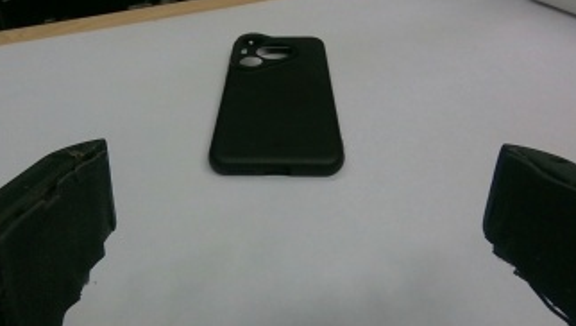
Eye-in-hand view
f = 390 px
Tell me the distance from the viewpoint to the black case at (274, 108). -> 253 mm
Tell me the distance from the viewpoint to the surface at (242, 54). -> 306 mm
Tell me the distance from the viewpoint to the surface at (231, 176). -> 221 mm
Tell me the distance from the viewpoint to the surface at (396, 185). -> 218 mm
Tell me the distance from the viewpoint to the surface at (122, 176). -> 219 mm
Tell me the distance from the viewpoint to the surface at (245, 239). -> 189 mm
